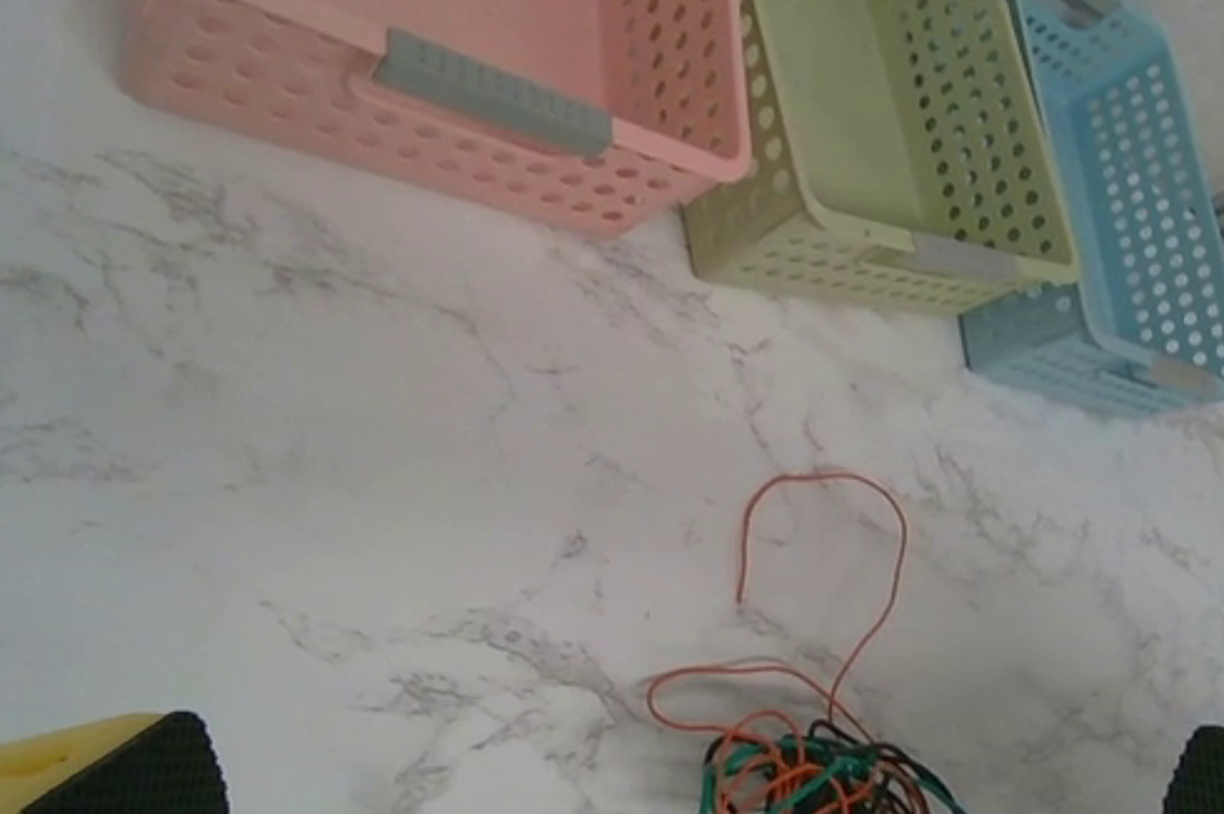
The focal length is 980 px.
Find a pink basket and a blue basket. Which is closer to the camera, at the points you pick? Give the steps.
Pink basket: at (518, 43), depth ≈ 42.1 cm
Blue basket: at (1127, 131), depth ≈ 71.9 cm
Comparison: 42.1 < 71.9
Closer to the camera: pink basket
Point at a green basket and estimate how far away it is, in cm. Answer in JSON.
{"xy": [900, 188], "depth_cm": 57.7}
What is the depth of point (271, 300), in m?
0.33
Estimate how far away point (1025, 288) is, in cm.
53.6
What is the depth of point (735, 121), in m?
0.38
